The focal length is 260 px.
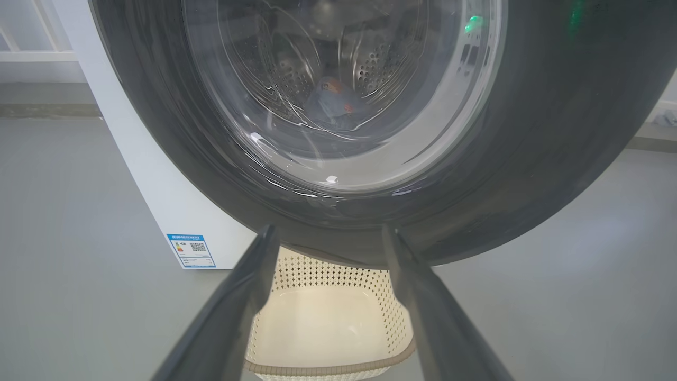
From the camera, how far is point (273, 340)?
456 millimetres
